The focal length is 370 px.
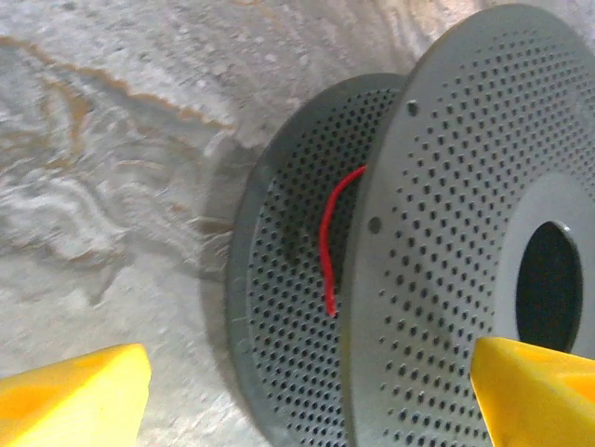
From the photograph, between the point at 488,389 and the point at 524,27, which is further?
the point at 524,27

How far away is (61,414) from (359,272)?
60 millimetres

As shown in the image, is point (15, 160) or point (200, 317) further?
point (200, 317)

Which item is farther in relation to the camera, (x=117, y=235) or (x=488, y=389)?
(x=117, y=235)

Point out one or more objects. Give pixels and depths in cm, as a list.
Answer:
- spool (446,234): 9.0 cm

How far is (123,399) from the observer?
82mm

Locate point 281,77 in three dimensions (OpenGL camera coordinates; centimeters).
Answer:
(-0.8, 5.8, -14.3)

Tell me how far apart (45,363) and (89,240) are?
0.036m

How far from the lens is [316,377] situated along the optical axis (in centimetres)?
14.7

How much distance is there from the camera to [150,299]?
0.380 ft

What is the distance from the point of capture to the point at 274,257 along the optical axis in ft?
0.448

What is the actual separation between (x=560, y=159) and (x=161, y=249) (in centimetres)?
13.6

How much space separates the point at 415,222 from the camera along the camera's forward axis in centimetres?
8.6

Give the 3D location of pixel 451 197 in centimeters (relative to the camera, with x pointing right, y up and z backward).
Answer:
(3.8, 0.7, -9.2)

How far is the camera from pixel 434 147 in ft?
0.290

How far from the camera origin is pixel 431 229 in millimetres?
88

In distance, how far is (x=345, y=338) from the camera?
0.075 metres
